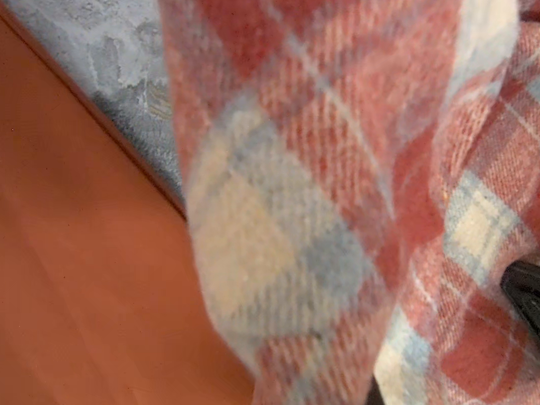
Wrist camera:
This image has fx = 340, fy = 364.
Q1. Taking 7cm as the threshold, is the spot at x=463, y=162 beyond it from the camera? Yes or no?
A1. yes

Q2. Depth order question: does the spot at x=143, y=375 come after the spot at x=458, y=309 going away from the camera? Yes or no?
A2. yes

Q3. Tell me the distance from the camera to the spot at x=518, y=227. Roughly is fine. Tell me briefly.
A3. Roughly 15cm from the viewpoint.

